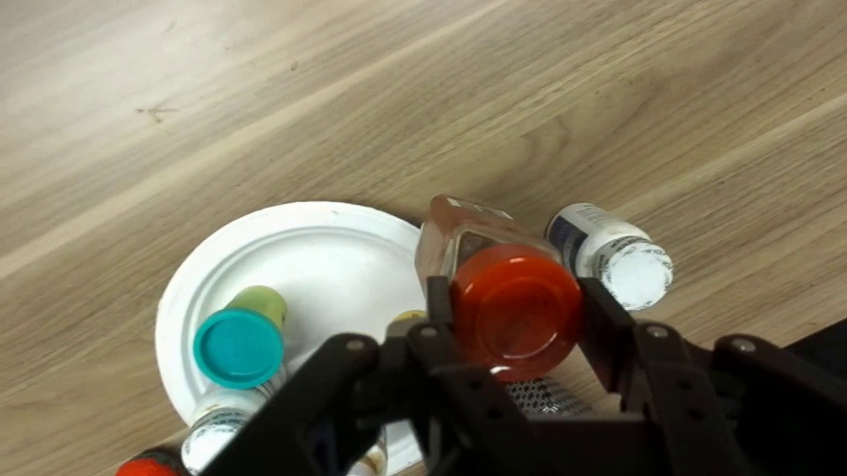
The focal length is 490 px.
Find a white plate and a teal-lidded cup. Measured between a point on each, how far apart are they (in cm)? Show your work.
White plate: at (325, 250), depth ≈ 32.4 cm
Teal-lidded cup: at (239, 342), depth ≈ 28.6 cm
Offset across the image ≈ 6.9 cm
Depth offset = 32.4 − 28.6 = 3.8 cm
Distance = √(offset across the image² + depth offset²) = √(6.9² + 3.8²) = 7.9 cm
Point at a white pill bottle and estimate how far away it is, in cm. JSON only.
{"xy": [610, 252], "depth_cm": 25.9}
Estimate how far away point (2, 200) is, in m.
0.301
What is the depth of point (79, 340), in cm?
33.1
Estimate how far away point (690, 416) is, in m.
0.088
